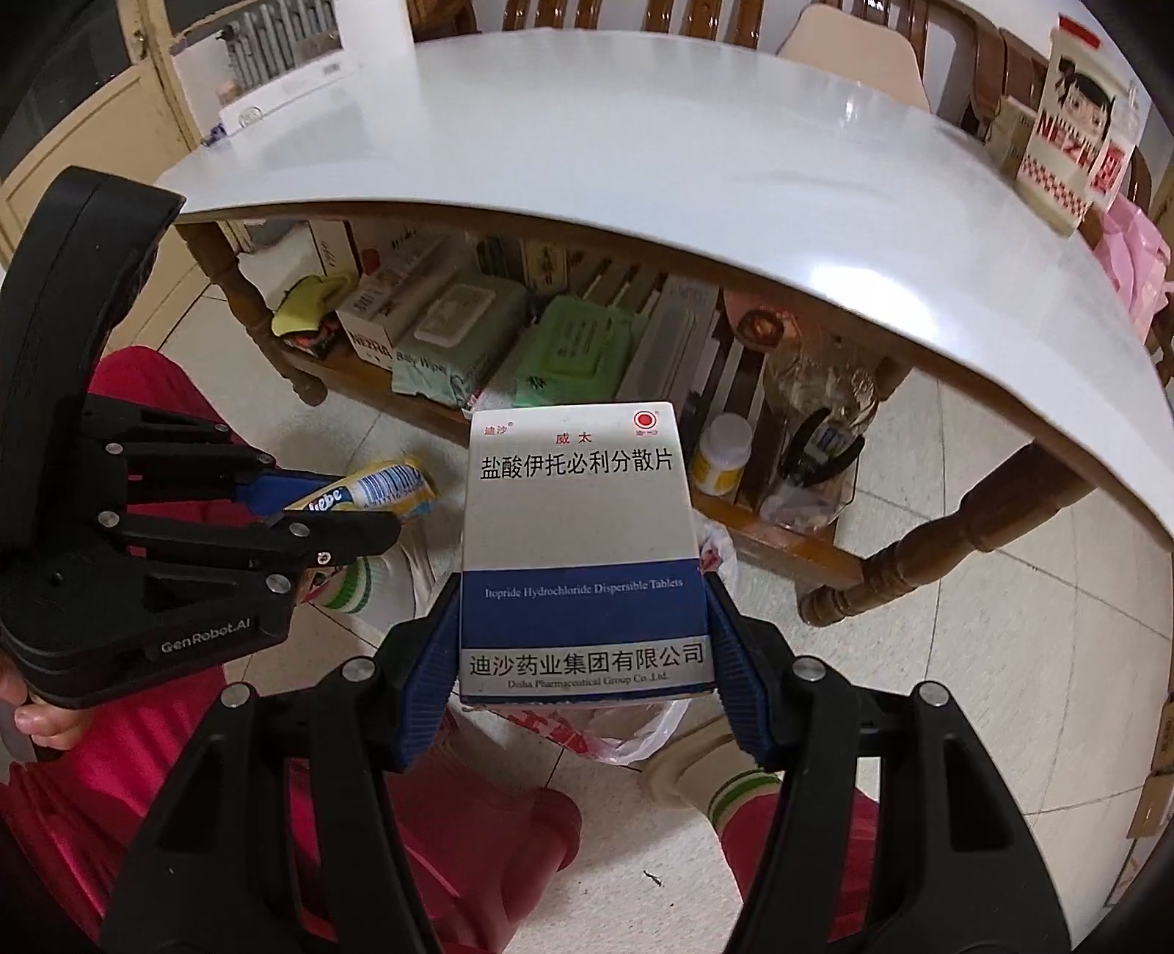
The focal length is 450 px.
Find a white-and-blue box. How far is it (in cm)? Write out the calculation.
Location: (579, 543)
Edges: (462, 559), (698, 550)
Apparent size = sqrt((698 - 462)^2 + (559 - 550)^2) = 236 px
Physical size ≈ 5.9 cm
Distance from the camera = focal length * physical size / apparent size = 450 * 5.9 / 236 = 11.2 cm
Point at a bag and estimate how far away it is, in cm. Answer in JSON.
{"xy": [630, 726], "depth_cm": 32.8}
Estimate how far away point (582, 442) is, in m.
0.126
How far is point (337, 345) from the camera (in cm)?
56.2
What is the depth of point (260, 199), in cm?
17.5
